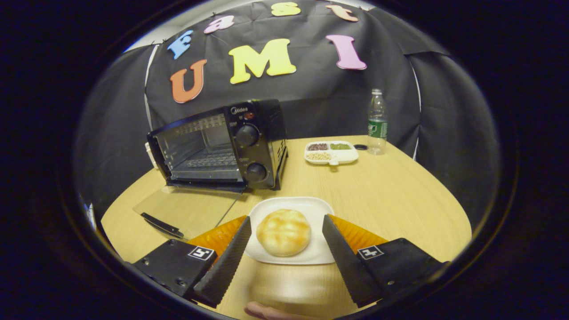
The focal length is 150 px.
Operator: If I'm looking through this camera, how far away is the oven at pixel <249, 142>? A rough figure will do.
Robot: 23 centimeters.
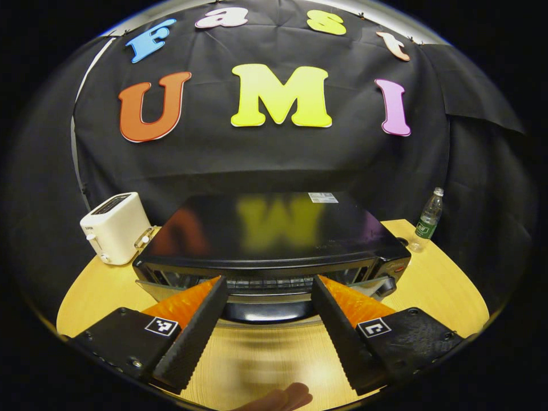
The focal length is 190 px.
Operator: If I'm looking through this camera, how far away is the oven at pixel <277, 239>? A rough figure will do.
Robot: 20 centimeters.
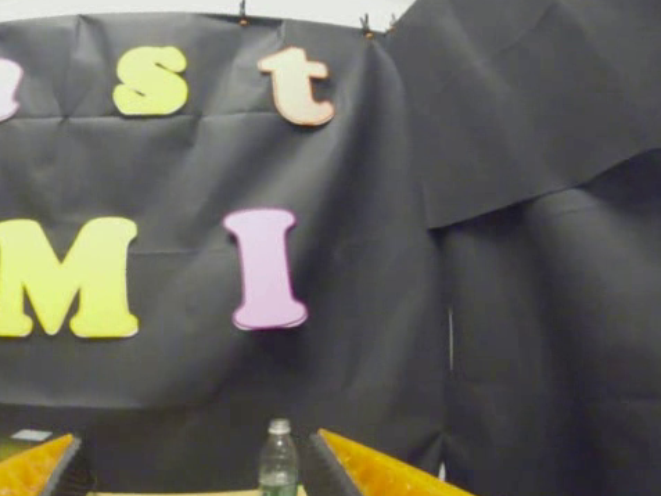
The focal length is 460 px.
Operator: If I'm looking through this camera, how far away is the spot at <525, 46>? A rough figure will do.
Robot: 85 centimeters.
